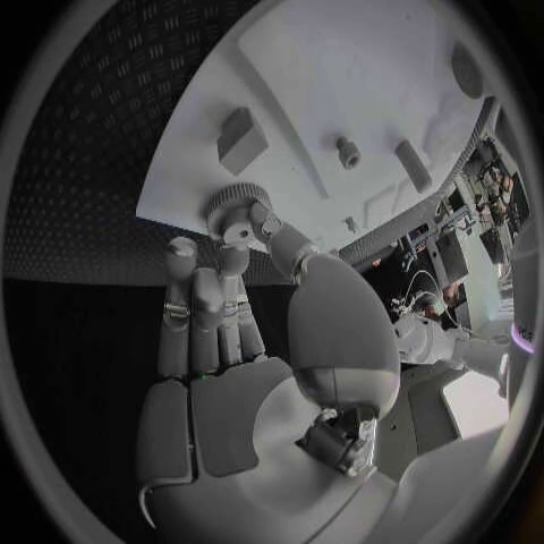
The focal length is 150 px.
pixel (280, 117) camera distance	7.0 cm
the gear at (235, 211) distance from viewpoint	11.8 cm
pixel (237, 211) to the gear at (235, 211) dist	0.2 cm
